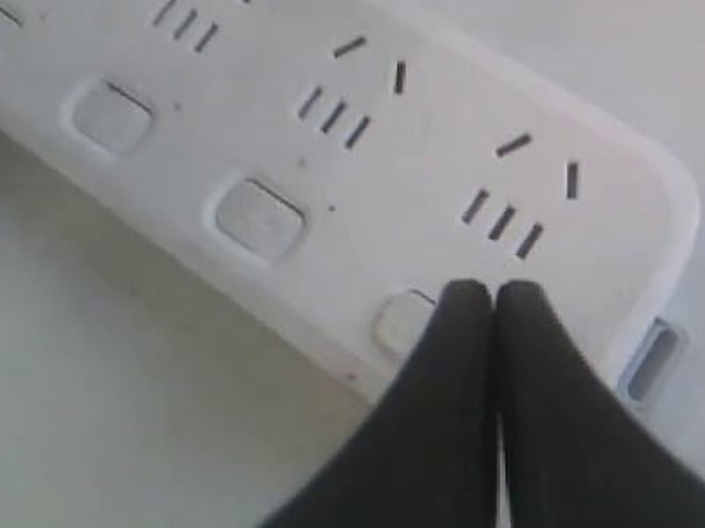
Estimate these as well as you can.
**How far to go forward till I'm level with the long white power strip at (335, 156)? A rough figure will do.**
Roughly 5 cm.

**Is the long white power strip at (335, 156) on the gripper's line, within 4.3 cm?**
Yes.

